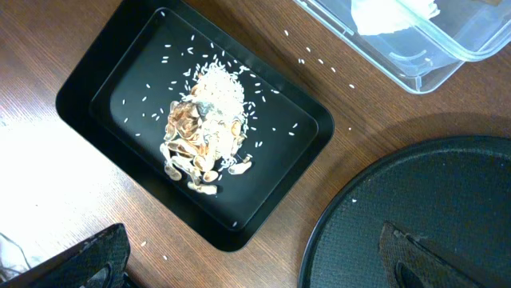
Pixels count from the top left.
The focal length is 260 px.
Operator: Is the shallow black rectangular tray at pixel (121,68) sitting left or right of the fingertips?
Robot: left
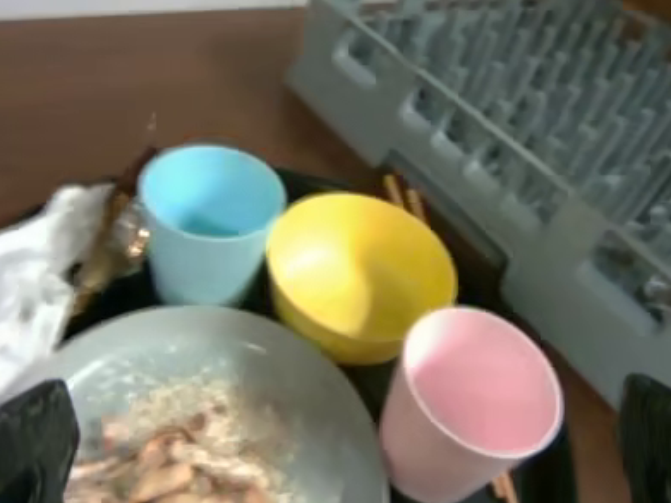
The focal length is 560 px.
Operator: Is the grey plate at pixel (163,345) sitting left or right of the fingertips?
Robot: left
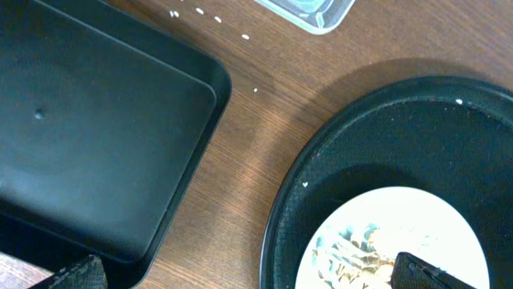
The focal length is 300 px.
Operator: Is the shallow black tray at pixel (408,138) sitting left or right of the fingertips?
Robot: right
